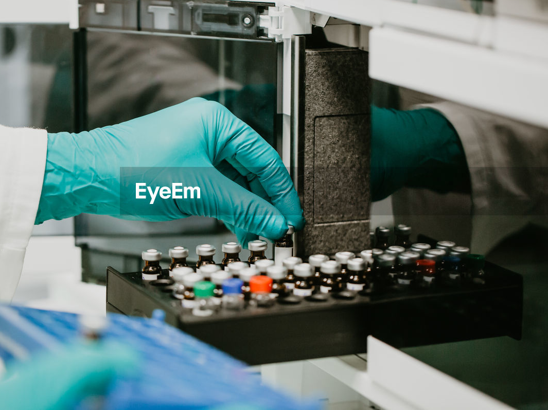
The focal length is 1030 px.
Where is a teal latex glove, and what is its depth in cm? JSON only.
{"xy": [166, 163], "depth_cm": 66.4}
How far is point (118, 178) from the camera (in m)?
0.665
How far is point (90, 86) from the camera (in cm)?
76.8
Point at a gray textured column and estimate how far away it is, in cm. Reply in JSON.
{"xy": [334, 152], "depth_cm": 62.5}
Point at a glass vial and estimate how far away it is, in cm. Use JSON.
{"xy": [284, 247], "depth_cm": 62.7}
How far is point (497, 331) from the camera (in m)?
0.498
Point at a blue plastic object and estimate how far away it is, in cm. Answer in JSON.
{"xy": [158, 350], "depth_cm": 43.5}
